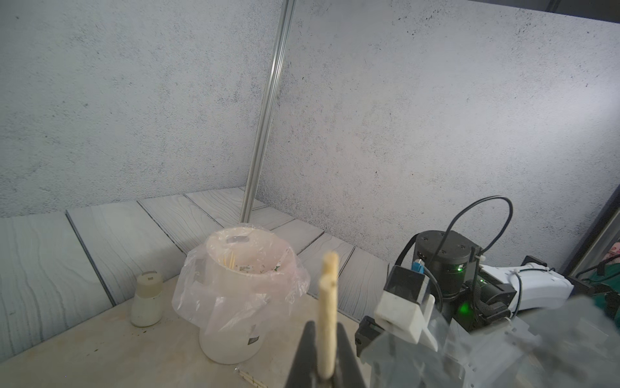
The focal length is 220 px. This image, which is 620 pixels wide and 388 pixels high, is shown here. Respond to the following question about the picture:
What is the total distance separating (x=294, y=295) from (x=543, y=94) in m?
0.75

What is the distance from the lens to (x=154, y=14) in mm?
417

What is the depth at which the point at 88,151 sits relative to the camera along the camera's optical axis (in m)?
0.40

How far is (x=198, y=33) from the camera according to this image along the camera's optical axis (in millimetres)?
503

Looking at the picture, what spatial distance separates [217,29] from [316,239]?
2.120ft

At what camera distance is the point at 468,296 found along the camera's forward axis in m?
0.27

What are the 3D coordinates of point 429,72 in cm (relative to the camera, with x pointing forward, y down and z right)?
(61.3, -35.4, 31.9)

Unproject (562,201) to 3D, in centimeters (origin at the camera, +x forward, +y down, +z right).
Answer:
(56.0, -1.2, 63.6)

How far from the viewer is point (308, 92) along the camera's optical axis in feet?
2.46

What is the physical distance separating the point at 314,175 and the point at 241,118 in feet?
1.00

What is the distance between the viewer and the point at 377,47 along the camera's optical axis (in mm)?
649

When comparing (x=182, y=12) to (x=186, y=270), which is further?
(x=182, y=12)

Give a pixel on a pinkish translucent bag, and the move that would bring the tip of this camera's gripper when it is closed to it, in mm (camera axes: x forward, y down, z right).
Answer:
(223,299), offset (278, 101, -163)

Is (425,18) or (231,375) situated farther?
(425,18)

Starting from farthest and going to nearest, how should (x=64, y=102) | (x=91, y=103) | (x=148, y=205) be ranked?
(x=148, y=205) > (x=91, y=103) > (x=64, y=102)

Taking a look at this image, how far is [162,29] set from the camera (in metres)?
0.44

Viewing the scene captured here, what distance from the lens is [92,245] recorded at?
1.491ft

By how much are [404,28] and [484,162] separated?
16.53 inches
